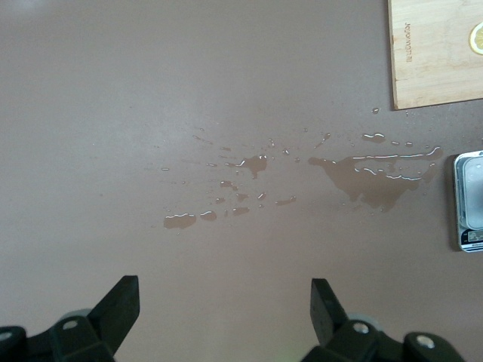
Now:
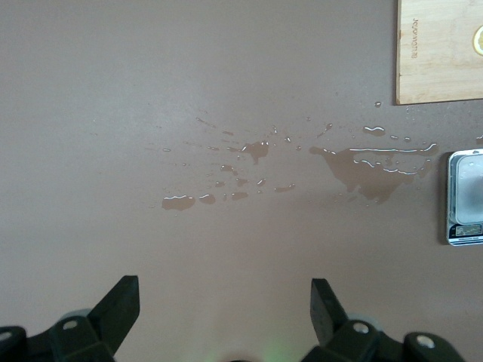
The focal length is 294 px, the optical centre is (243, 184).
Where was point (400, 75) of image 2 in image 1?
[396, 79]
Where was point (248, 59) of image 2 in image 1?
[241, 75]
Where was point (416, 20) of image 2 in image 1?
[408, 24]
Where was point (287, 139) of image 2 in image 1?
[285, 151]
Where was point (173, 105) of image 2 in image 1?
[169, 124]
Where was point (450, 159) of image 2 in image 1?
[456, 162]
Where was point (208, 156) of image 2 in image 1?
[207, 173]
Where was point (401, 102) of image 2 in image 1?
[399, 107]
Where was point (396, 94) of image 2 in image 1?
[394, 99]
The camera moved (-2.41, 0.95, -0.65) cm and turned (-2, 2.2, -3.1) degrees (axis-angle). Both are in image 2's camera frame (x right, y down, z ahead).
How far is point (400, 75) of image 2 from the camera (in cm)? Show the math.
Same point in image 1: (396, 79)
Lens distortion: small
Corrected for the turn = (396, 79) rotated by (2, -2.2, 3.1) degrees = (389, 78)
Parallax in x = 389 - 400 = -11 px
Pixels from centre = 389 - 243 = 146 px
Depth = (focal length * move right - pixels from centre * move ahead) / parallax = (294 * (-2.41) - 146 * (-0.65)) / (-11) = (-708.54 - (-94.9)) / (-11) = -613.64 / (-11) = 55.8 cm
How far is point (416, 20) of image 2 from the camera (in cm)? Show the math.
Same point in image 1: (408, 24)
Lens distortion: small
Corrected for the turn = (408, 24) rotated by (2, -2.2, 3.1) degrees = (405, 23)
Parallax in x = 405 - 416 = -11 px
Pixels from centre = 405 - 243 = 162 px
Depth = (focal length * move right - pixels from centre * move ahead) / parallax = (294 * (-2.41) - 162 * (-0.65)) / (-11) = (-708.54 - (-105.3)) / (-11) = -603.24 / (-11) = 54.8 cm
